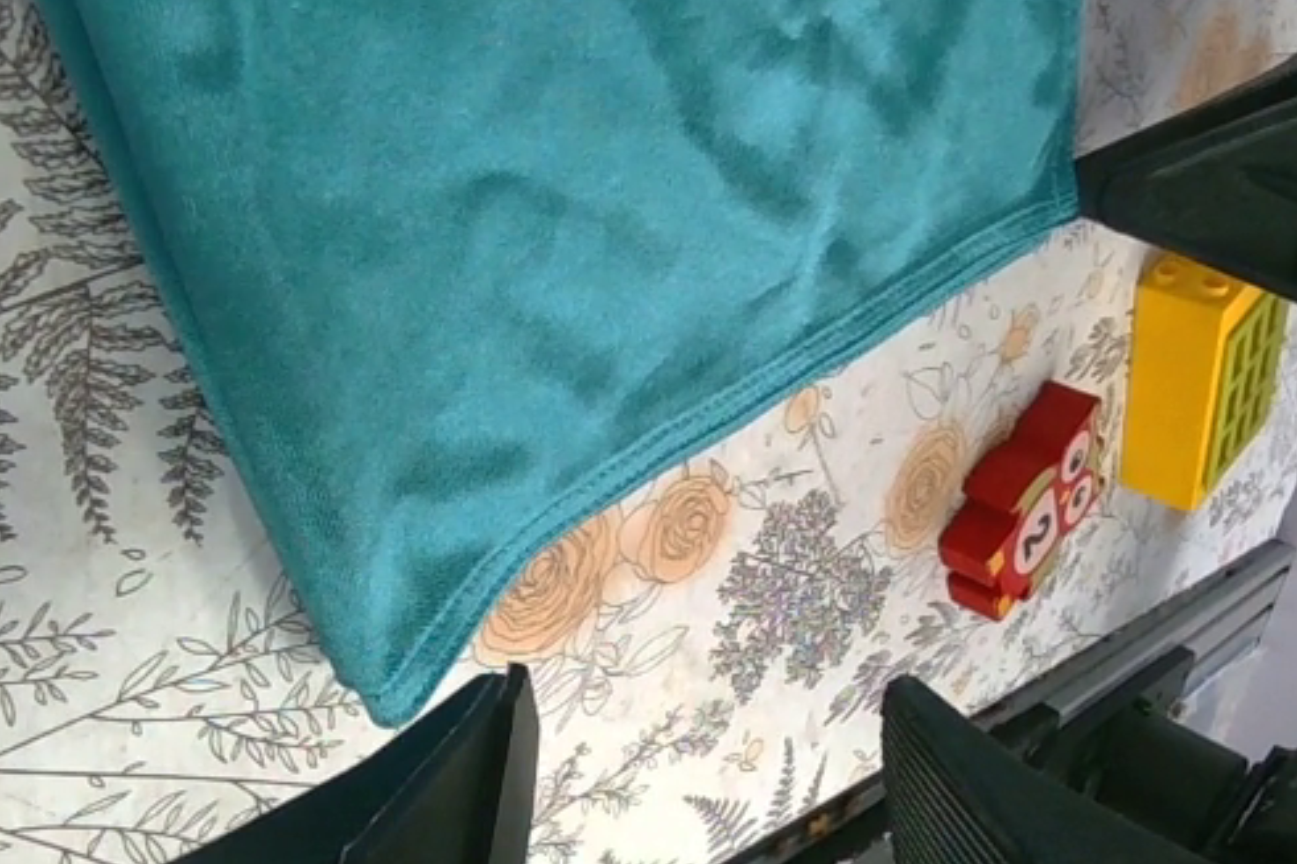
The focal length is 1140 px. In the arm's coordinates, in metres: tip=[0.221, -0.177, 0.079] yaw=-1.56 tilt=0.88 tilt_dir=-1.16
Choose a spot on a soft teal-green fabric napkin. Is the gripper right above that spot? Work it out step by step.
Soft teal-green fabric napkin: pixel (566, 154)
Going straight down, the gripper lands at: (421, 522)
Error right in the picture: about 0.040 m
Error up in the picture: about 0.050 m
Picture right, in the arm's axes = (cos(yaw), sin(yaw)) = (cos(-1.56), sin(-1.56)) = (0.011, -1.000)
Picture up, in the arm's axes = (-sin(yaw), cos(yaw)) = (1.000, 0.011)
Move = error right * picture right + error up * picture up = 0.040 * (0.011, -1.000) + 0.050 * (1.000, 0.011) = (0.050, -0.039) m
Goal = tip + move = (0.221, -0.177) + (0.050, -0.039) = (0.271, -0.216) m
Length of the move = sqrt(0.050^2 + (-0.039)^2) = 0.063 m
Lined up (within 0.02 m)? 0.063 >= 0.02, so no
